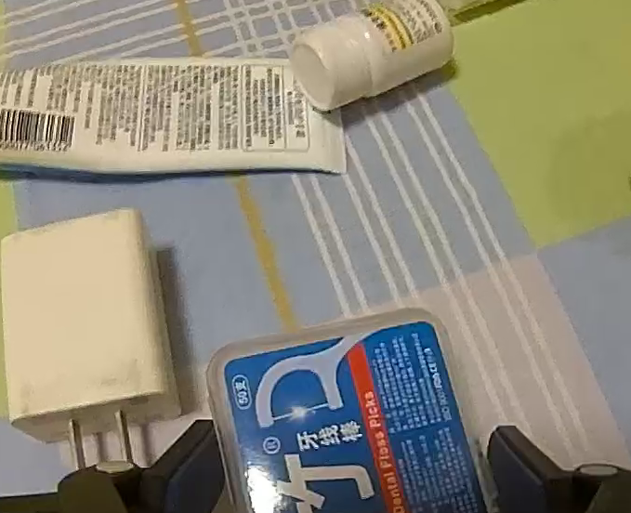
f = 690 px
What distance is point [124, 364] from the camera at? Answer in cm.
Looks like 16.0 centimeters.
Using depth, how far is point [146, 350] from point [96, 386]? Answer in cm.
Looks like 1.5 centimeters.
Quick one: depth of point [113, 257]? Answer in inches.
Point [113, 257] sits about 6.8 inches away.
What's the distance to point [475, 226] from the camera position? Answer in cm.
Depth: 20.5 centimeters.
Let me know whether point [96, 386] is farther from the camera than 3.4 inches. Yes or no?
Yes.
